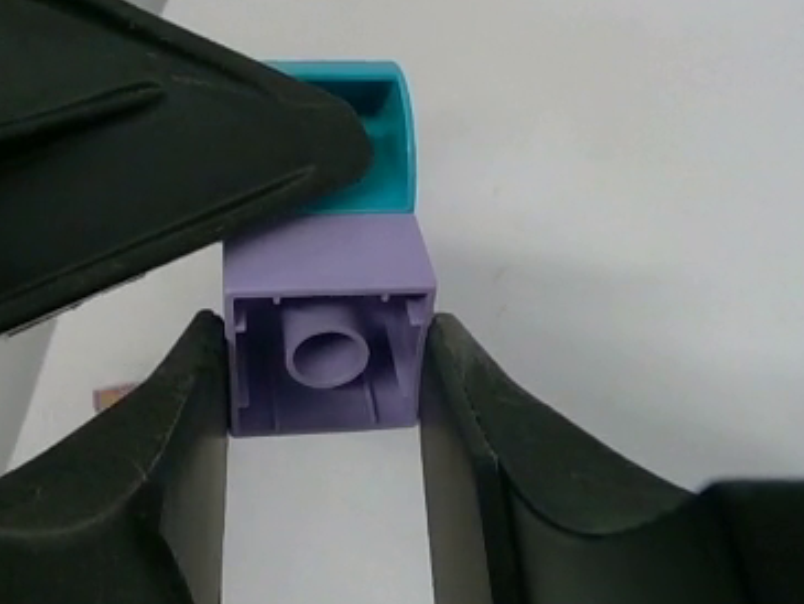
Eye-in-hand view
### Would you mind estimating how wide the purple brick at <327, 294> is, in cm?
3.1 centimeters

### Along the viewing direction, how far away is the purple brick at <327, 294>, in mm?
130 millimeters

